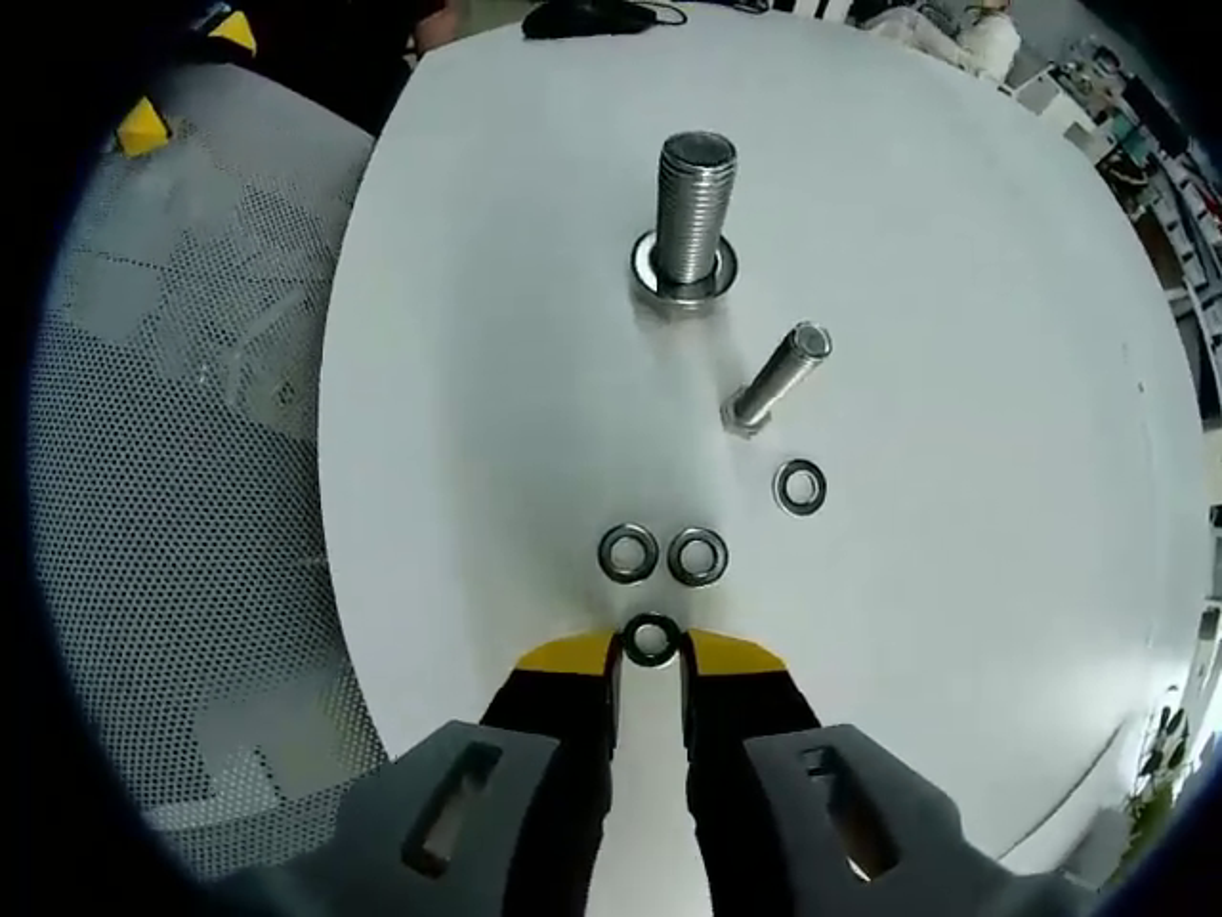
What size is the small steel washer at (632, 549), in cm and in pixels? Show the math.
Real size ≈ 2.0 cm
Endpoints: (607, 575), (649, 533)
Size in pixels = √((649 - 607)² + (575 - 533)²) = 59 px
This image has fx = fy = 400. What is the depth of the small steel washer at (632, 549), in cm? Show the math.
Depth = focal length × real size / size in pixels = 400 × 2.0 / 59 = 13.6 cm
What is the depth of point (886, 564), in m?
0.13
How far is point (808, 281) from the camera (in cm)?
14.4
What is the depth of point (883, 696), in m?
0.12
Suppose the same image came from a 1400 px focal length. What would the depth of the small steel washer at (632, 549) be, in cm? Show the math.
Depth = focal length × real size / size in pixels = 1400 × 2.0 / 59 = 47.5 cm
